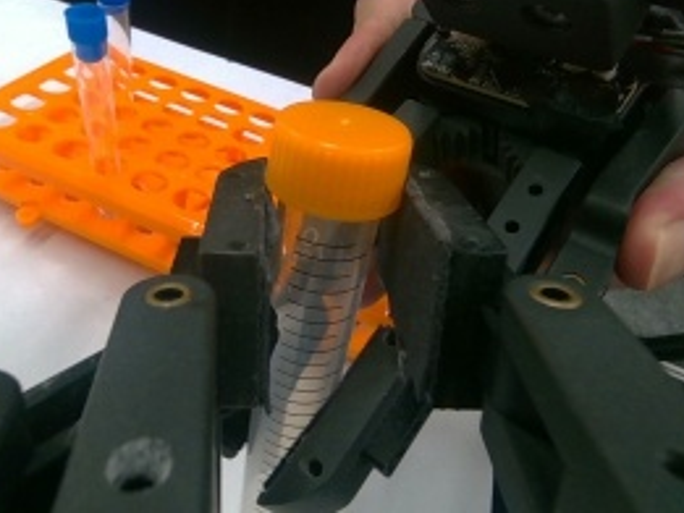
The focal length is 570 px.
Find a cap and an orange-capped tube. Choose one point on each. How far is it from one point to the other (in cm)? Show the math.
Cap: at (87, 30), depth ≈ 22.2 cm
Orange-capped tube: at (339, 158), depth ≈ 8.3 cm
Gap in the image plane ≈ 10.1 cm
Depth gap = 22.2 - 8.3 = 13.9 cm
Total distance = √(gap in the image plane² + depth gap²) = √(10.1² + 13.9²) = 17.2 cm
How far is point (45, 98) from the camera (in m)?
0.310
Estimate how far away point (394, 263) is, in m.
0.093
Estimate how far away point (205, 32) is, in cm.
116.2
